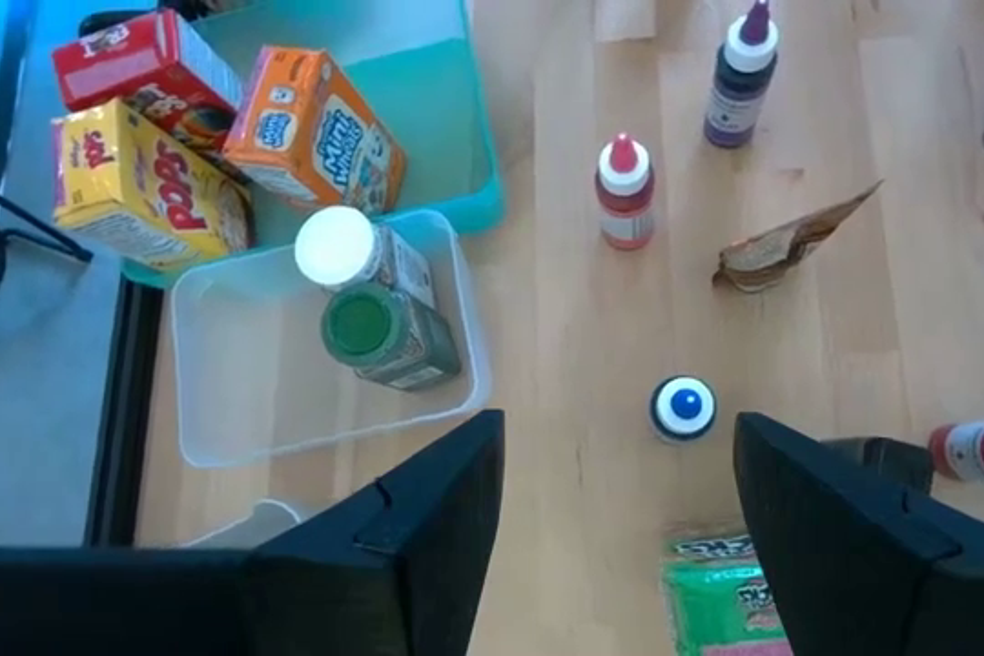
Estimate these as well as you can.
If a line-scan sensor read this frame column by column starting from the left edge, which would it capture first, the green packet at <726, 620> or the green jar? The green jar
Suppose the gripper grabbed at its current spot and missed the green jar; from the camera's view, was the miss to the left or right of the green jar? Right
Would you agree or disagree with calling it a mistake to say the green packet at <726, 620> is right of the gripper from the camera's view? Disagree
If the gripper slid straight sideways into the blue-capped bottle at <680, 399>, which side of the blue-capped bottle at <680, 399>, as the camera sees it, would take the hit, right or left? Left
Starting a slow downward pan at the top of the picture, which would a viewer see before the other: the blue-capped bottle at <680, 399> or the small red-capped bottle at <624, 179>? The small red-capped bottle
Once the picture is rotated 180 degrees, which would have the larger top-origin y pixel value, the green packet at <726, 620> or the small red-capped bottle at <624, 179>? The small red-capped bottle
